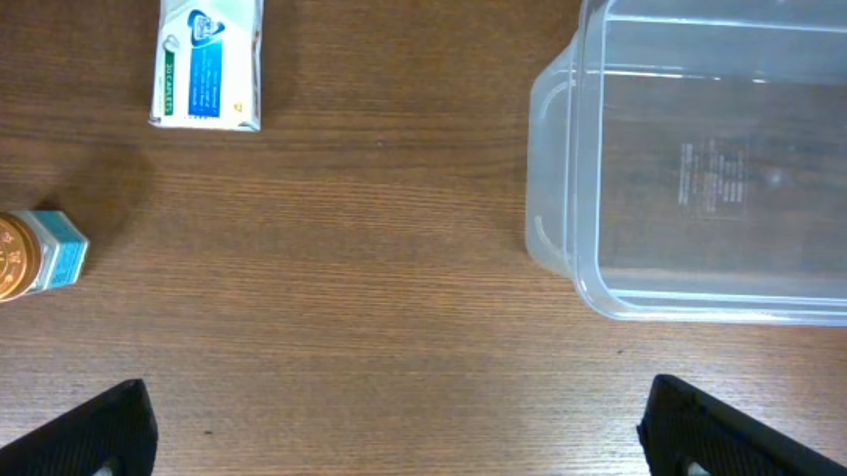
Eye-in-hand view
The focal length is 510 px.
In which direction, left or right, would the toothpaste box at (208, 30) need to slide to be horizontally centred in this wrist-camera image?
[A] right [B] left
A
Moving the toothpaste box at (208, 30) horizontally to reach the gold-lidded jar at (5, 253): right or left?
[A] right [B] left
B
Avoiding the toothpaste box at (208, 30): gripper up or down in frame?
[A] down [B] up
A
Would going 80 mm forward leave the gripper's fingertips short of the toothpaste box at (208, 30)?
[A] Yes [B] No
A
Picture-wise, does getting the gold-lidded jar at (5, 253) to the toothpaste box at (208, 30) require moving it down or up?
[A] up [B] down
A
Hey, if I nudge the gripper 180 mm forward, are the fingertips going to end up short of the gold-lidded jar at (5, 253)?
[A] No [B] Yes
A
